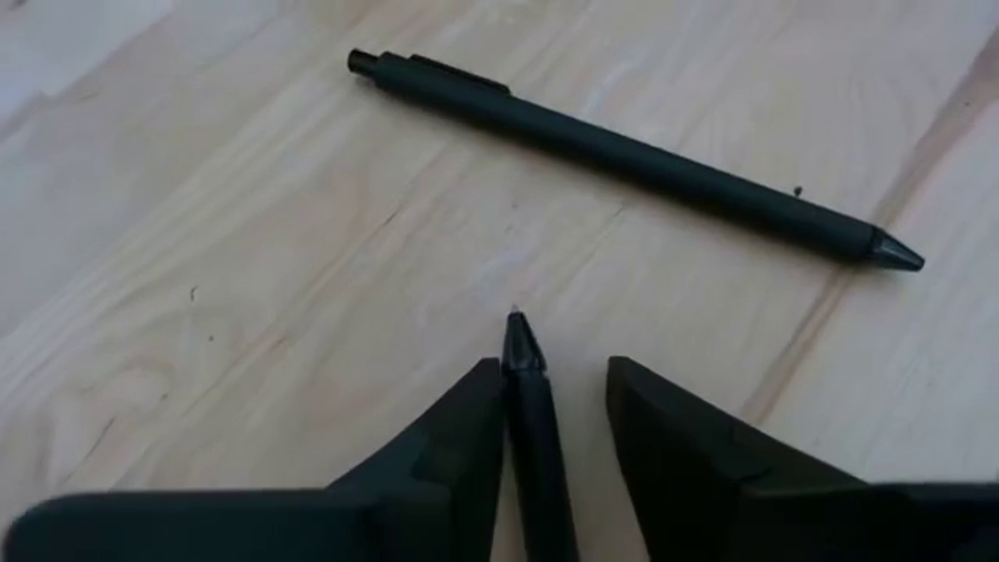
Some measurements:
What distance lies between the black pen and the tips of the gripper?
1.6 cm
